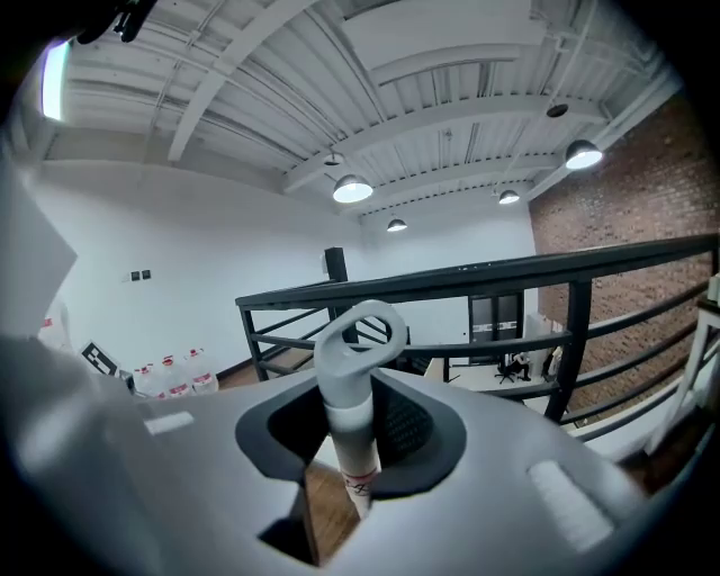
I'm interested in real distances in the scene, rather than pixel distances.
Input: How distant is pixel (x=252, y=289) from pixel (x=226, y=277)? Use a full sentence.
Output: distance from pixel (x=226, y=277) to pixel (x=252, y=289) is roughly 1.3 ft
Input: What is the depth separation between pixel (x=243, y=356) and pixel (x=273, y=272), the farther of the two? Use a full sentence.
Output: The distance from the camera to pixel (x=273, y=272) exceeds that to pixel (x=243, y=356) by 1.9 ft.
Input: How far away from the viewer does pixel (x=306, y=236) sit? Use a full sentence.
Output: From where the picture was taken, pixel (x=306, y=236) is about 10.7 ft away.
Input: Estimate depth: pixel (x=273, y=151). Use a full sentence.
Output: The range from the camera to pixel (x=273, y=151) is 6.6 ft.
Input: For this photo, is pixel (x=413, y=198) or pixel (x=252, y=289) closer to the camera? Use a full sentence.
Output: From the camera's viewpoint, the closer of pixel (x=413, y=198) and pixel (x=252, y=289) is pixel (x=252, y=289).
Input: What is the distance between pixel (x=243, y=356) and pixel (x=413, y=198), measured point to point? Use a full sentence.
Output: The distance from pixel (x=243, y=356) to pixel (x=413, y=198) is 18.9 ft.
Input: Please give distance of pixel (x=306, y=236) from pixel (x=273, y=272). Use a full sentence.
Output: The estimated distance from pixel (x=273, y=272) to pixel (x=306, y=236) is 3.6 ft.
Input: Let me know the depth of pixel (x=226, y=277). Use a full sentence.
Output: The camera's distance to pixel (x=226, y=277) comes out to 6.2 ft.
